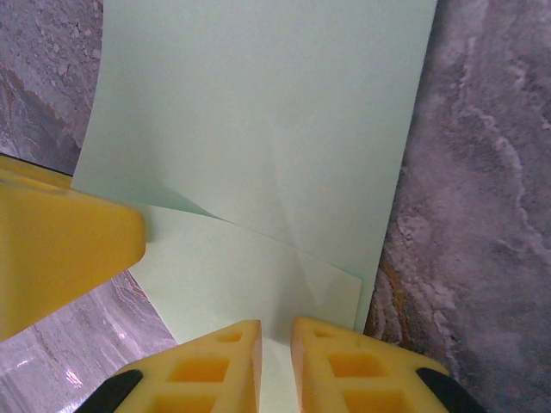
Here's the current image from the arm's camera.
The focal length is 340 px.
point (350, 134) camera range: 2.9 inches
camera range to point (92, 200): 3.5 inches
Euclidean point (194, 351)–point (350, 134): 2.3 inches
